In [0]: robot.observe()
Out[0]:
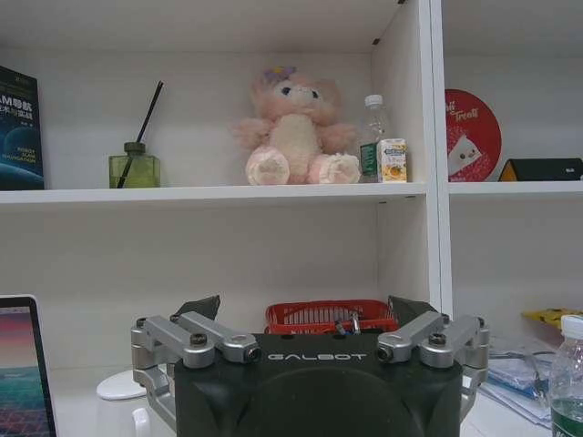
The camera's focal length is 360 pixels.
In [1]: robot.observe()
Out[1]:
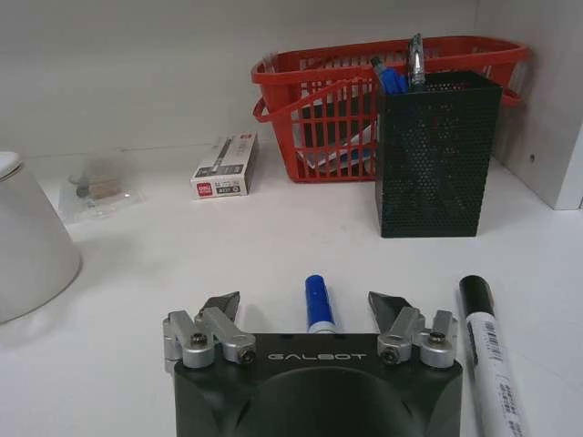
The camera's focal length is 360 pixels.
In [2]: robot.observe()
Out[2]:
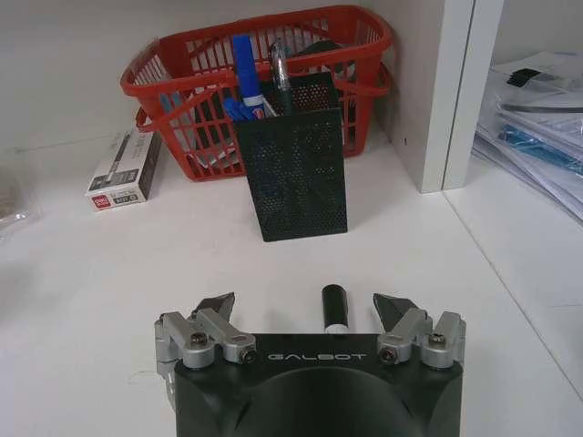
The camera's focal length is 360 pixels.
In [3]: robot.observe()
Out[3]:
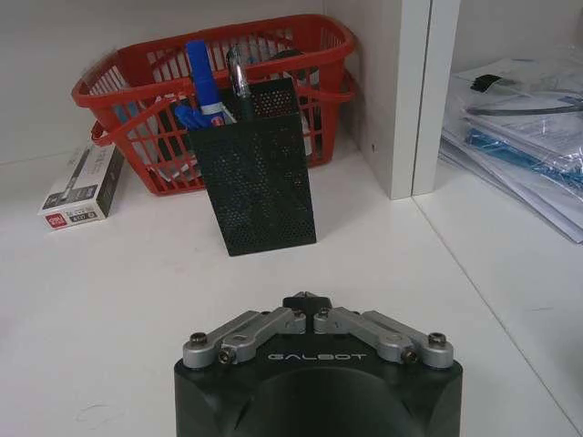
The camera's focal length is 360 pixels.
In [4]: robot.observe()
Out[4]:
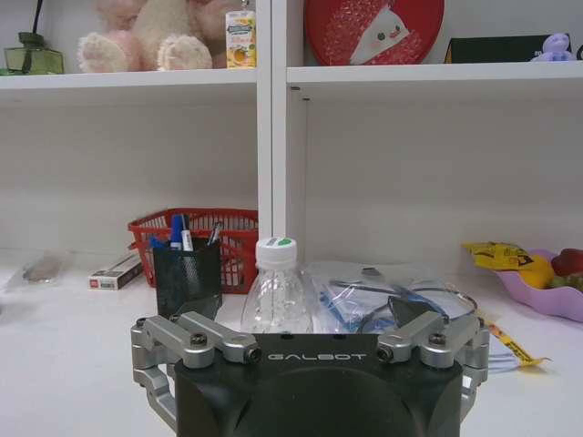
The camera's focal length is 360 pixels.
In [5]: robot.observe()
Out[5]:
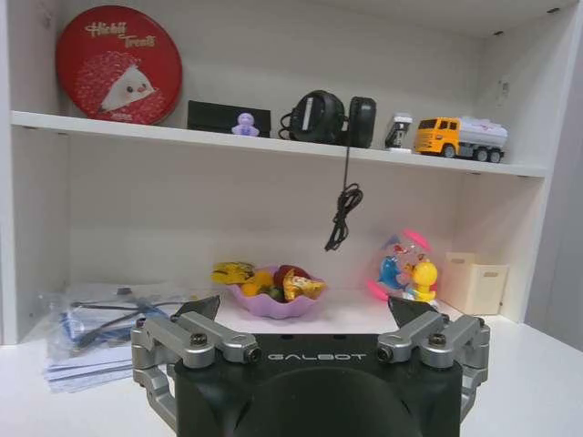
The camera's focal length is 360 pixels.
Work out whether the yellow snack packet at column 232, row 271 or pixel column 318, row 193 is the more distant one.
Farther: pixel column 318, row 193

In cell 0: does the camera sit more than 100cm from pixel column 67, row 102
nope

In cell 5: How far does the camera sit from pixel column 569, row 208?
Roughly 112.1cm.

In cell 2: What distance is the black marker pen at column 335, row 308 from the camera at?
I'd say 23.0cm.

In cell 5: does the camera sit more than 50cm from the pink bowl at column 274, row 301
yep

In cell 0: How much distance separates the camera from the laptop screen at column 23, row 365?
41.4cm or so.

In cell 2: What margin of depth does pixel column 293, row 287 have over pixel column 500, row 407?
Roughly 7.7cm.

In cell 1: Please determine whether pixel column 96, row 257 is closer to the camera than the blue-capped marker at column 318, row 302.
nope

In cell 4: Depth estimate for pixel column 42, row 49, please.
The camera is 68.7cm from pixel column 42, row 49.

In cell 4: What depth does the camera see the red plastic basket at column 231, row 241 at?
Its depth is about 57.5cm.

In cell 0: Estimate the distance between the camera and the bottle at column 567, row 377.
It's roughly 36.2cm from the lens.

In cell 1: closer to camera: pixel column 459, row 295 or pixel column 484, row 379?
Pixel column 484, row 379 is closer to the camera.

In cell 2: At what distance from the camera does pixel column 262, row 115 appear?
Maybe 27.4cm.

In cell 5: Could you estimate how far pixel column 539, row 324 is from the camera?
118.6cm or so.

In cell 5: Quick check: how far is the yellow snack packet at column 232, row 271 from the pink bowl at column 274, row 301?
Around 13.4cm, point to point.

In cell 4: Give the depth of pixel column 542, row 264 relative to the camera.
Pixel column 542, row 264 sits about 59.2cm away.

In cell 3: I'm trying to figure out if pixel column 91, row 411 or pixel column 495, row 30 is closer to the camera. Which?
Pixel column 91, row 411 is closer to the camera.

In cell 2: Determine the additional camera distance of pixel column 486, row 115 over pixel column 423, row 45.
Approximately 8.0cm.

